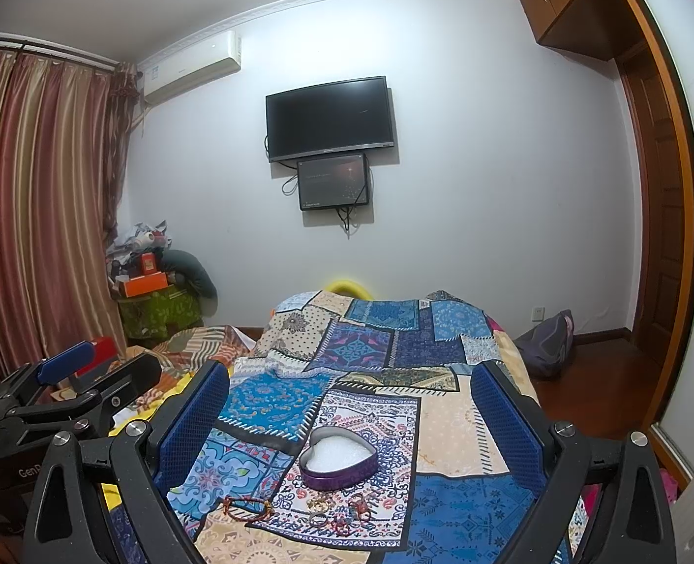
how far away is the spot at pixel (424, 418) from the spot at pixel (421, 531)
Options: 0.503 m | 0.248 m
0.248 m

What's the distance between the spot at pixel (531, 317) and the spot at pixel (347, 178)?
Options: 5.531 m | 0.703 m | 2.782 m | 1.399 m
1.399 m

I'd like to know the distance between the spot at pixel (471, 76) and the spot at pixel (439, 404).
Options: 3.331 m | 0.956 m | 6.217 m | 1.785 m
1.785 m

